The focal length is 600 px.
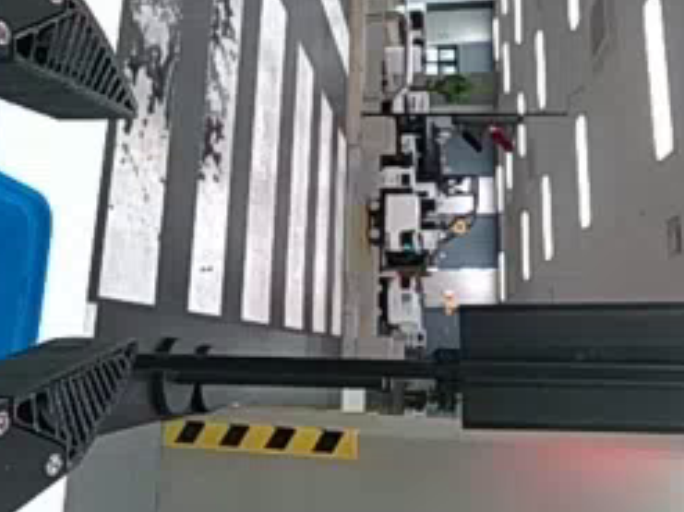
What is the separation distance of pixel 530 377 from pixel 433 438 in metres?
0.830

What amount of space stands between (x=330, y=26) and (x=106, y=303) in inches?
181.46

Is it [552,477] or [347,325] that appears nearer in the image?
[552,477]

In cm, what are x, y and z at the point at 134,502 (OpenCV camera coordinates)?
(-75.9, 89.8, 222.4)

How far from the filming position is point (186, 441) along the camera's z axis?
243.0cm

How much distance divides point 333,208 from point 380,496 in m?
4.039

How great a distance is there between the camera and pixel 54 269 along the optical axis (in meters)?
0.585

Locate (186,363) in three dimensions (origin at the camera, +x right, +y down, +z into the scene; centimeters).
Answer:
(-44.2, 30.6, 172.1)

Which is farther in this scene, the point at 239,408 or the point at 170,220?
the point at 239,408

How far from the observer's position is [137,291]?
223.9 centimetres

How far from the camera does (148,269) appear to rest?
2.313 m

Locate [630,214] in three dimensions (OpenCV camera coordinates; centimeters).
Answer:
(245.3, -35.8, 512.3)

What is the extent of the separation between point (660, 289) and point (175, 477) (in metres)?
3.683

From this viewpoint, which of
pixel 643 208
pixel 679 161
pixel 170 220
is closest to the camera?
pixel 170 220

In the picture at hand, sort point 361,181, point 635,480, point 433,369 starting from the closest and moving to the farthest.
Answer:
point 433,369
point 635,480
point 361,181

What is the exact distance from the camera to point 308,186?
4.999m

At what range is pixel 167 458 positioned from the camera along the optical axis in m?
2.433

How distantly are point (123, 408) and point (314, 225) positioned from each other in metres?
3.185

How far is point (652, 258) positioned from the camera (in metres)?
4.623

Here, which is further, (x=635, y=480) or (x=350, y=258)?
(x=350, y=258)

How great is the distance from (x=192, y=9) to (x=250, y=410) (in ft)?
6.092

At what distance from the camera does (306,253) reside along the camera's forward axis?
16.063ft

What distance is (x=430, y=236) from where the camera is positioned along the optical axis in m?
10.448
